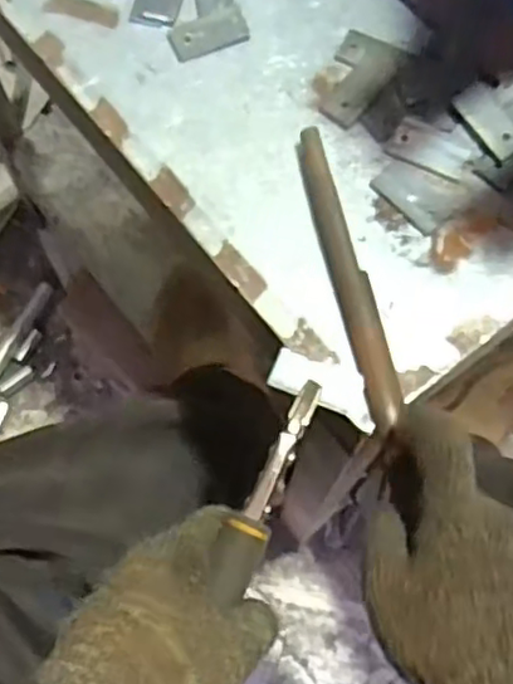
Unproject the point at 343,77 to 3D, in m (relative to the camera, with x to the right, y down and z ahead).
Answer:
(0.054, -0.165, 0.494)

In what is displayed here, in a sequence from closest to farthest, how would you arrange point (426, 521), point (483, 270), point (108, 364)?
1. point (426, 521)
2. point (483, 270)
3. point (108, 364)

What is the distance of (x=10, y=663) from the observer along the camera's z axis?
35.8 centimetres

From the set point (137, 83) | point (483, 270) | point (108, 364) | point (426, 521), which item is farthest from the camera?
point (108, 364)

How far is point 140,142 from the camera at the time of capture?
0.476 meters

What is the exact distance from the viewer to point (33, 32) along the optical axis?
1.654 feet

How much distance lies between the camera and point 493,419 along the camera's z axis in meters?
0.755

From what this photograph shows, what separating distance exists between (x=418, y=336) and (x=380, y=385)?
1.57 inches

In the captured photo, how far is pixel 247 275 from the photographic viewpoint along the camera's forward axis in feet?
1.452

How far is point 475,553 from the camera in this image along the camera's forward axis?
33.5cm

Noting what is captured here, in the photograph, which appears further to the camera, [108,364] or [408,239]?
[108,364]

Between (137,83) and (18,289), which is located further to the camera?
(18,289)

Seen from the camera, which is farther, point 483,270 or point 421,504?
point 483,270

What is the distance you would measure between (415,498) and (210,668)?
0.126 m

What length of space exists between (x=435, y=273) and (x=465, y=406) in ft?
1.091

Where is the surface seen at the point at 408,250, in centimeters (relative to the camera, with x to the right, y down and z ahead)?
(8.8, -5.3, 45.2)

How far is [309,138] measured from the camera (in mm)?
467

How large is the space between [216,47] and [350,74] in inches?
3.45

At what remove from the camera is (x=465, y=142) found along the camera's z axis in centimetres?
47.1

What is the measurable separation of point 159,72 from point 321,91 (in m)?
0.104

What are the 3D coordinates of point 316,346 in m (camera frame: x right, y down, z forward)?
(0.034, 0.003, 0.429)

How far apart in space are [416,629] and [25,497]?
235mm

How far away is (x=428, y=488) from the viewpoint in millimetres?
352
